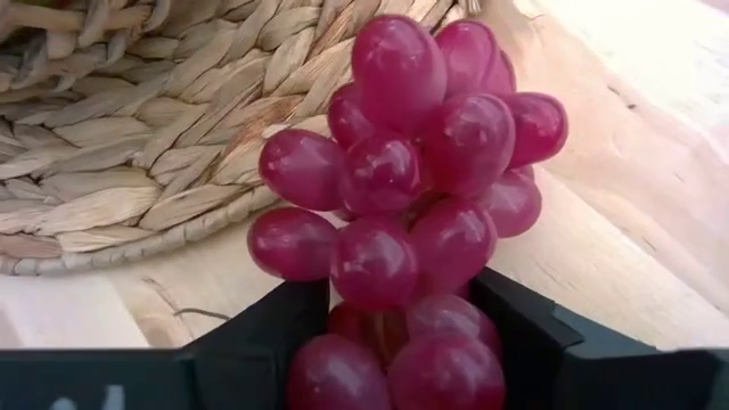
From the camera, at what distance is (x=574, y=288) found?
0.108 meters

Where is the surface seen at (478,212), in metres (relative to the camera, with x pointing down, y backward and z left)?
(0.001, -0.080, -0.026)

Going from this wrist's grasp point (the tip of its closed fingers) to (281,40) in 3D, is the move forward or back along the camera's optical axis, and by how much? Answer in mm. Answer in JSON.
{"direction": "forward", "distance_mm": 24}

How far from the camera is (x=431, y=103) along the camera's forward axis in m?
0.078

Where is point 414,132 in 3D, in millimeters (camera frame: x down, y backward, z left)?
(-16, -80, -12)

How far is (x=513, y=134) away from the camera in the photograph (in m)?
0.078

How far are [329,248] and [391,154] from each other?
26 millimetres

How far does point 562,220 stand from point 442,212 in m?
0.056

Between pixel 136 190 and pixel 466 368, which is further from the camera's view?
pixel 136 190

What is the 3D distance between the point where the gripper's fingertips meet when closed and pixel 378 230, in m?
0.037

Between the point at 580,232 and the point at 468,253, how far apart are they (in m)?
0.055

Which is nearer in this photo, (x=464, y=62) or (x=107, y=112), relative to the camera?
(x=464, y=62)

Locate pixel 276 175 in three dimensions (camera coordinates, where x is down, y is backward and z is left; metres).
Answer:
(-0.007, -0.084, 0.019)

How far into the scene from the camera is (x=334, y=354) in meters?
0.068

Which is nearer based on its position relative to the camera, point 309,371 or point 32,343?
point 309,371

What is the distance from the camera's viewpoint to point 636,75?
0.120 meters

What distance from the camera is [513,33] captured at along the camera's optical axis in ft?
0.431

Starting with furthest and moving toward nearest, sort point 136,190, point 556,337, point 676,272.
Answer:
point 136,190, point 676,272, point 556,337

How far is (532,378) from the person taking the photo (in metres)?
0.069

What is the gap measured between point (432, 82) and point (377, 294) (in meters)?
0.045

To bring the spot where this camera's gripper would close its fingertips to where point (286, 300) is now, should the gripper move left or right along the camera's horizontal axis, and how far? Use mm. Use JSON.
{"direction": "left", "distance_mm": 26}

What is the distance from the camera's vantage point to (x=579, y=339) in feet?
0.197

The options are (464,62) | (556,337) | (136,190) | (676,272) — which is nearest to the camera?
(556,337)

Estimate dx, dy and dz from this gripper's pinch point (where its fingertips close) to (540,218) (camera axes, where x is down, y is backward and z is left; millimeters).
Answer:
(-15, -5, -45)

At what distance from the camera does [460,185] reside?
79 mm

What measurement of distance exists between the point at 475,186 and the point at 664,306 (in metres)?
0.072

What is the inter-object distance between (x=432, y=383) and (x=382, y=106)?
0.055 metres
